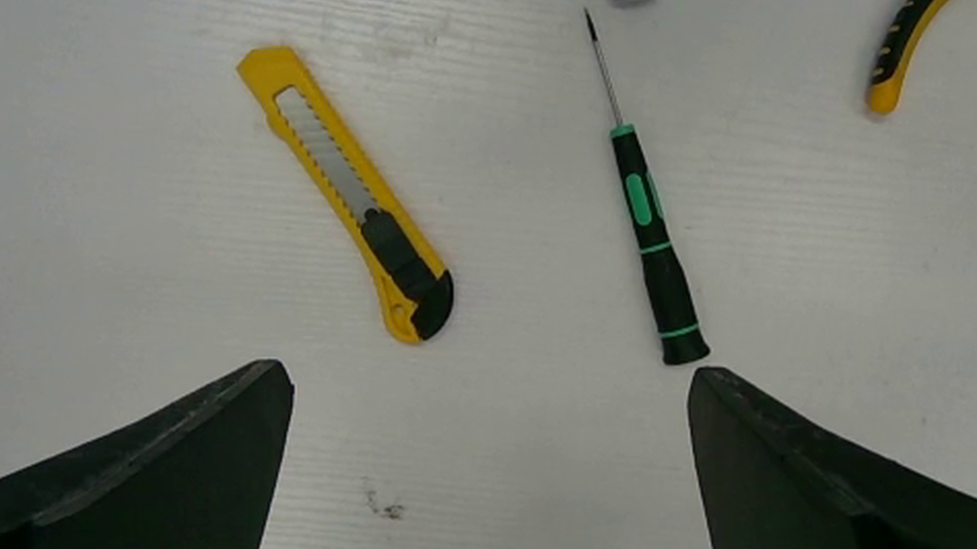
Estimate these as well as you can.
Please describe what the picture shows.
The picture shows a yellow and black utility knife, a black and green precision screwdriver and part of a yellow and black handle on a white surface, with two dark gripper fingers at the lower edge.
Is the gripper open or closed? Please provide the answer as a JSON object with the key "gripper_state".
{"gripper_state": "open"}
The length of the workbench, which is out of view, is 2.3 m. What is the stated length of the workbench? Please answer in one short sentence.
The stated length of the workbench is 2.3 m.
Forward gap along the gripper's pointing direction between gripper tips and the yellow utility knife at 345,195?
About 145 mm
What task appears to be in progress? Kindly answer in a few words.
Possibly preparing to pick up a tool.
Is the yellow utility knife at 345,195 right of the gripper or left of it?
Left
